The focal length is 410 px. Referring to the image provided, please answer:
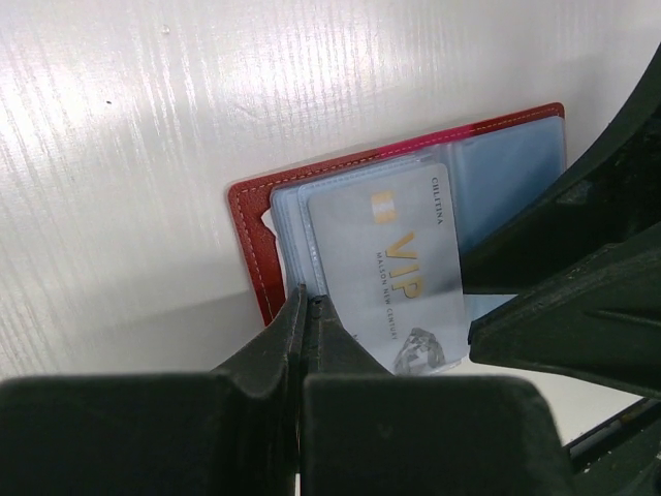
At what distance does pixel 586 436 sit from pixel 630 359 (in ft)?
0.663

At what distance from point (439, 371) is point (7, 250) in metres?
0.162

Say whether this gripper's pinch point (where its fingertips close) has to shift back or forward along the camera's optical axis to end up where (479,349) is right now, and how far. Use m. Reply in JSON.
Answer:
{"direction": "back", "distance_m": 0.021}

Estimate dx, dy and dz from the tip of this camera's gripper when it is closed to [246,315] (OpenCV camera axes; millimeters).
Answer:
(-26, 5, 3)

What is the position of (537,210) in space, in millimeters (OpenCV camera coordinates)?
(78, -16, 154)

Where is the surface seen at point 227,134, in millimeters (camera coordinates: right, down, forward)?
(-35, -39, 135)

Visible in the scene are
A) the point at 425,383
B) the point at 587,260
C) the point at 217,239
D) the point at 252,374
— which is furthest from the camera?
the point at 217,239

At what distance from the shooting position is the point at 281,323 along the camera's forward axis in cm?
11.0

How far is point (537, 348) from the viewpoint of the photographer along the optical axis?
0.124m

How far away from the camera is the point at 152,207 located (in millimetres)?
130

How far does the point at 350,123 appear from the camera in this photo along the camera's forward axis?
15.1 centimetres

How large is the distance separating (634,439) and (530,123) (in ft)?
0.903

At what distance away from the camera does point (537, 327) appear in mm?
120

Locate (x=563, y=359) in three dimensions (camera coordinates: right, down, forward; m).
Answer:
(0.071, 0.033, 0.124)

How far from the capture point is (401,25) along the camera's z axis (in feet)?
0.494

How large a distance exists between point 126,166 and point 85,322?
0.172ft

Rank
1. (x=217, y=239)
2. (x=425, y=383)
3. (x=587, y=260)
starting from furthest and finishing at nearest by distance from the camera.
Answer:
(x=217, y=239), (x=587, y=260), (x=425, y=383)

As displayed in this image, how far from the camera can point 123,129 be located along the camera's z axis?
122mm

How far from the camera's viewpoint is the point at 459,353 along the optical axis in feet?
0.579

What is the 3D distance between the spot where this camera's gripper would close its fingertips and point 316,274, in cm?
1.1

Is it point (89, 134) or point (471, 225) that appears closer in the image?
point (89, 134)

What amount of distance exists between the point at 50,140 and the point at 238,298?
0.076 meters

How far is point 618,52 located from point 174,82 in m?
0.211

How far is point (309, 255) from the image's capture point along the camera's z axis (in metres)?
0.148

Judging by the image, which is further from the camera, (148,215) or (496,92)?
(496,92)

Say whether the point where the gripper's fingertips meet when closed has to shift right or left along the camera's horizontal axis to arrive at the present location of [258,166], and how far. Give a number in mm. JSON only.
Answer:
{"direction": "left", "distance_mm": 20}
